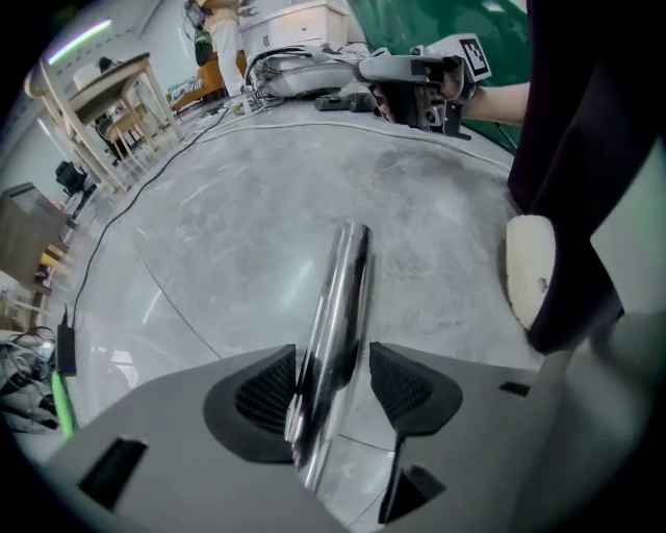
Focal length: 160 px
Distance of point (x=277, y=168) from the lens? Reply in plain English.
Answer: Looking through the camera, point (x=277, y=168) is about 20.7cm away.
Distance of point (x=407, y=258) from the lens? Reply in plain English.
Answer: Looking through the camera, point (x=407, y=258) is about 14.2cm away.
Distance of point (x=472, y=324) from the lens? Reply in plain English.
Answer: Looking through the camera, point (x=472, y=324) is about 11.4cm away.
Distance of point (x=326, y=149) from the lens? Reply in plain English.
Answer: Looking through the camera, point (x=326, y=149) is about 22.8cm away.
